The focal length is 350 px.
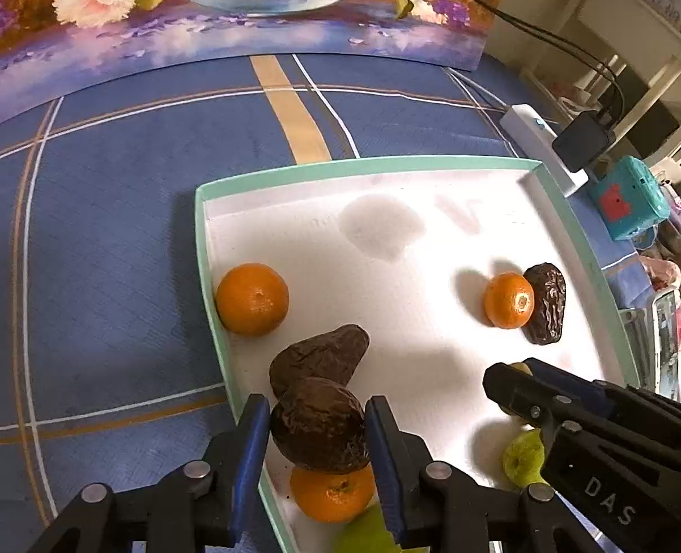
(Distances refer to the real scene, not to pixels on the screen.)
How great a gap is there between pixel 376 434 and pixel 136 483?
12.7 cm

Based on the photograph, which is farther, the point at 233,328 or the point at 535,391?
the point at 233,328

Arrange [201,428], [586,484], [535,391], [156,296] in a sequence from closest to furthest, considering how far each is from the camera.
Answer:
[586,484] < [535,391] < [201,428] < [156,296]

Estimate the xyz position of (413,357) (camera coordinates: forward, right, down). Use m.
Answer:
(0.192, 0.042, 0.045)

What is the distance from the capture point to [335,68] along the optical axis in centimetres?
30.5

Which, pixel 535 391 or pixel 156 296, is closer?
pixel 535 391

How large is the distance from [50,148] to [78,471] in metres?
0.238

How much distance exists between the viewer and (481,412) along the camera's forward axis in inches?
7.40

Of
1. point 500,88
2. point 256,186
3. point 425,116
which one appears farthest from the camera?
point 500,88

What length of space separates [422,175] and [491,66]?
14.82 inches

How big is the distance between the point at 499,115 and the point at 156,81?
1.220ft

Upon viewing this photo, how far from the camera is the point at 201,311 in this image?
174 millimetres

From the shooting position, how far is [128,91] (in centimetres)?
23.5

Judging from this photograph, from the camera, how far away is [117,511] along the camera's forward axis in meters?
0.056

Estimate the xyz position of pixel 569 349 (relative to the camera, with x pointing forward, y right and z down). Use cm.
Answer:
(22.8, 18.4, 5.3)

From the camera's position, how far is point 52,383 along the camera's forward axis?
0.134 meters

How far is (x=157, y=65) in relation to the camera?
25.2 centimetres

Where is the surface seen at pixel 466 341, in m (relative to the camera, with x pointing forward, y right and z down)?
(0.205, 0.080, 0.039)

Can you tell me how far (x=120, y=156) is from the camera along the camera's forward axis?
0.201 m

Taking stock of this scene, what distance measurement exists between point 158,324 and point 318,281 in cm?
9.2

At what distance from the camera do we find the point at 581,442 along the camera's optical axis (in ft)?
0.246

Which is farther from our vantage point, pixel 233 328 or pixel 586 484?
pixel 233 328

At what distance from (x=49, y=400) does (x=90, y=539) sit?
0.138 m
